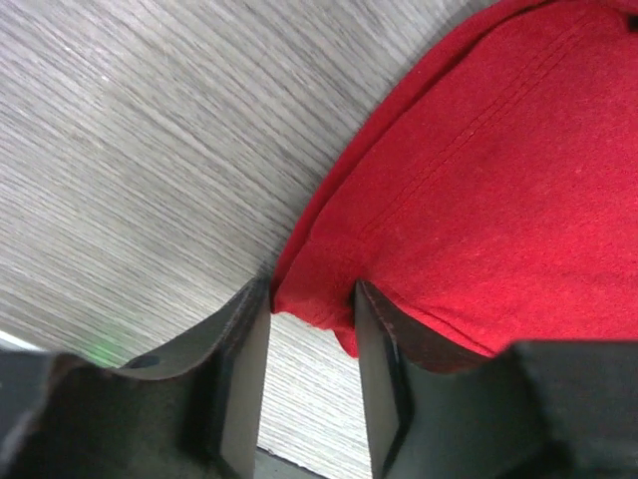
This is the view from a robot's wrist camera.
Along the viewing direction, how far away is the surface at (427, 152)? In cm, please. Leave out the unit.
12.3

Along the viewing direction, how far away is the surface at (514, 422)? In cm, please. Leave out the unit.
3.5

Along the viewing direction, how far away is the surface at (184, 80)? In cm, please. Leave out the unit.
11.2

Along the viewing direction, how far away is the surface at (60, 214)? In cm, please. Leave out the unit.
13.3

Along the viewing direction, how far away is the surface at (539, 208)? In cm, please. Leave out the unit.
13.3

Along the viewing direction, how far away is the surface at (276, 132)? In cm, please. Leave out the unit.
12.1

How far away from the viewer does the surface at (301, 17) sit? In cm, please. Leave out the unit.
10.5

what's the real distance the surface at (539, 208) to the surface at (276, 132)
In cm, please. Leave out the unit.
9.3

